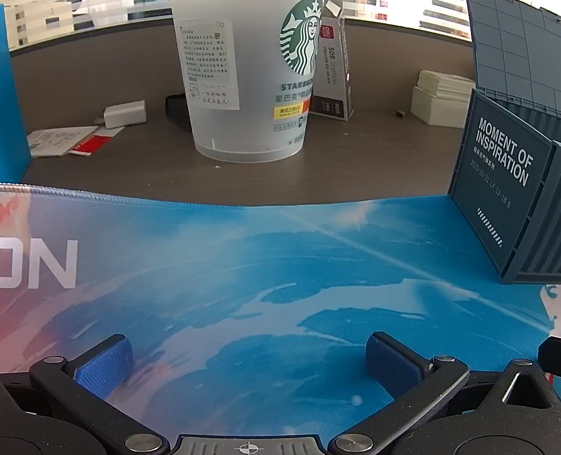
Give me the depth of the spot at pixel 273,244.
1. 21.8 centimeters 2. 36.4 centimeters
1.
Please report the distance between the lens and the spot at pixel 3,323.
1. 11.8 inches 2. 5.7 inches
2.
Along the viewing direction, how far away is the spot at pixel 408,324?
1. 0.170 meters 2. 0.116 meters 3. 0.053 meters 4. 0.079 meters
1.
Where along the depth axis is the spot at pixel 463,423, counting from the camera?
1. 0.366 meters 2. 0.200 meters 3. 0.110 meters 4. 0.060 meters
4.
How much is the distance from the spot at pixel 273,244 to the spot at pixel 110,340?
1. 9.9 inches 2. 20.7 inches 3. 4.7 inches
3.
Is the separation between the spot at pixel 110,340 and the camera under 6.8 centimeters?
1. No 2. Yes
1.
